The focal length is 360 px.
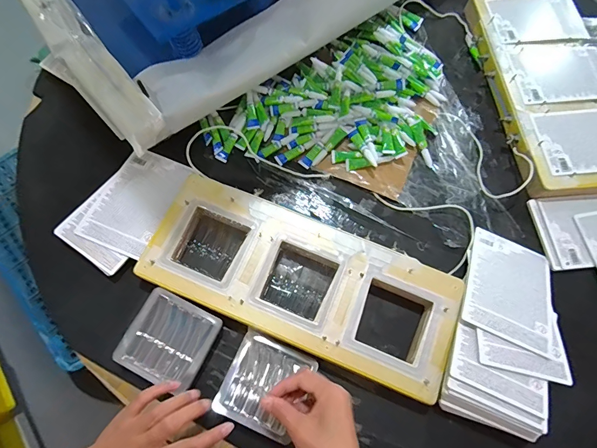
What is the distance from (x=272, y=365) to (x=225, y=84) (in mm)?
422

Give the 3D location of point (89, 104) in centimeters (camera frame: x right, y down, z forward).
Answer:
(-33.3, -19.0, 57.4)

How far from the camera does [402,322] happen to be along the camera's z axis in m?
0.509

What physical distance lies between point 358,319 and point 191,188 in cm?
30.3

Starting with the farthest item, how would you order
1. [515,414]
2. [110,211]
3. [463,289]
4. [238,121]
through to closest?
[238,121], [110,211], [463,289], [515,414]

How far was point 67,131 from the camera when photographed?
582 millimetres

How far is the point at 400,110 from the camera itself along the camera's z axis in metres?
0.602

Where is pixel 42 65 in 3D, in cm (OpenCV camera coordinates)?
(-44.7, -27.8, 62.8)

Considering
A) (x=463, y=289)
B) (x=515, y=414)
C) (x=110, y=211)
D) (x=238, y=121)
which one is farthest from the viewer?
(x=238, y=121)

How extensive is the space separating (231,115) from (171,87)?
112 millimetres

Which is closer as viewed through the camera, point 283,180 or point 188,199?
point 188,199

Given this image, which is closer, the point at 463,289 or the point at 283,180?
the point at 463,289

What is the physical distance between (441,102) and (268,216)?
1.233 ft

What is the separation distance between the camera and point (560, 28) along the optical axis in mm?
655

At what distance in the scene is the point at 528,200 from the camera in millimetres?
574

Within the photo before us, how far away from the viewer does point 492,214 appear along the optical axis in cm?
57.0

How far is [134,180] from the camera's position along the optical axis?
56.3 centimetres

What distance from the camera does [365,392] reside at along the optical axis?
1.583ft

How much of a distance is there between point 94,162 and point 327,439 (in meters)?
0.513

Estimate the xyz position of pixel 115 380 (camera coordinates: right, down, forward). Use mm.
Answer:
(-253, 215, 495)

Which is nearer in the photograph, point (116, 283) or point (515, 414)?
point (515, 414)

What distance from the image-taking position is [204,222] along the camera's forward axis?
0.520 metres

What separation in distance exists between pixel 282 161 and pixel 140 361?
35.5cm
